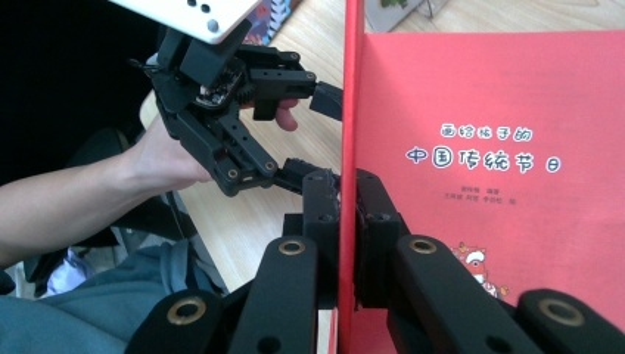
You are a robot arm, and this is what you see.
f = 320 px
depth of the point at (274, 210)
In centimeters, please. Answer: Depth: 34.5 centimeters.
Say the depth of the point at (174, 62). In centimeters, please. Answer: It's roughly 17.9 centimeters from the lens.
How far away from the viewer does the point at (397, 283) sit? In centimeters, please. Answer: 7.2 centimeters, roughly.
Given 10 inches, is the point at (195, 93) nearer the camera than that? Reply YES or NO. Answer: YES
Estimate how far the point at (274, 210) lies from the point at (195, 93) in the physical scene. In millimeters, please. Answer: About 178 millimeters, straight-line.
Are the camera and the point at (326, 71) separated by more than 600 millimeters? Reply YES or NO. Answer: NO
